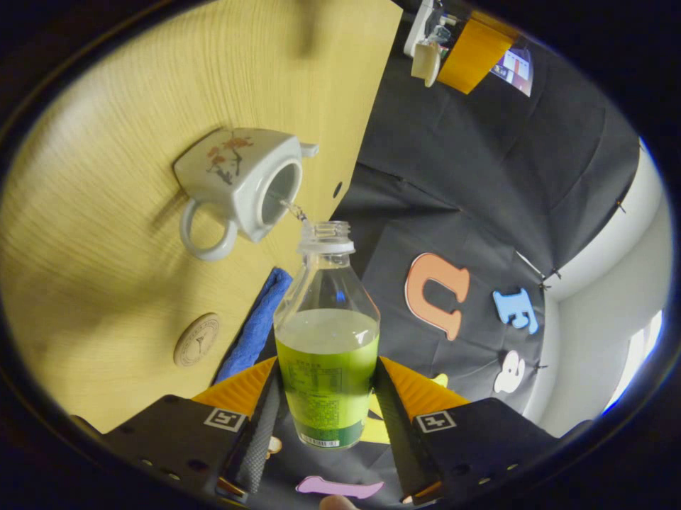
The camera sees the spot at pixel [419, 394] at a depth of 0.086 metres.
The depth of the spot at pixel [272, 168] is 0.102 metres.
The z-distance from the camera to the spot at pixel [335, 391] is 0.102 metres.
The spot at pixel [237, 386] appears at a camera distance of 0.089 metres.
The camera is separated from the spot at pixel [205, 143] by 0.100 metres.
